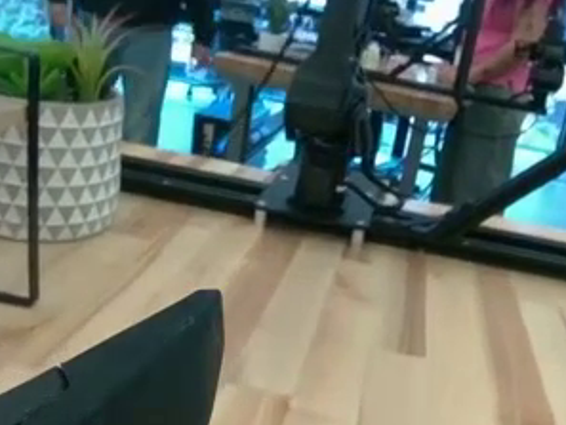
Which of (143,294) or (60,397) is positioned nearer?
(60,397)

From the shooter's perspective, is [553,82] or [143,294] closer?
[143,294]

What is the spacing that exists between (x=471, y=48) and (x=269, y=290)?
158.3cm

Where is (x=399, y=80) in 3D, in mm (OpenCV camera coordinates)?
(374, -421, 1945)

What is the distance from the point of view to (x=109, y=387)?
72 mm

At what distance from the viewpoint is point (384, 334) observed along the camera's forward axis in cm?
48.8

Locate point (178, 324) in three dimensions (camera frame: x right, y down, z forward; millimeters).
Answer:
(-15, 16, 92)

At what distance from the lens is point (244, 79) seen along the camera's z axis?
1.92 m

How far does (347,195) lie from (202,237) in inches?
7.19

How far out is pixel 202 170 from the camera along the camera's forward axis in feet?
2.49

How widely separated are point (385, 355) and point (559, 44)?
164.1 centimetres

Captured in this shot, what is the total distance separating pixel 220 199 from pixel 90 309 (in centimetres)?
25.3

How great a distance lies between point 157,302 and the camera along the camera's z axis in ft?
1.62

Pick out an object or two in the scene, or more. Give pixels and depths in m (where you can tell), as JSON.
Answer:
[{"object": "wooden table", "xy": [366, 374], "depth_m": 0.434}, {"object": "potted plant", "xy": [48, 126]}]

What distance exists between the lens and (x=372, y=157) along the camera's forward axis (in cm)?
67.6

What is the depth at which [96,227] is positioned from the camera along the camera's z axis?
1.940 feet

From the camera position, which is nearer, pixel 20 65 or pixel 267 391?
pixel 267 391

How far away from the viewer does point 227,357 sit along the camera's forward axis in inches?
17.14
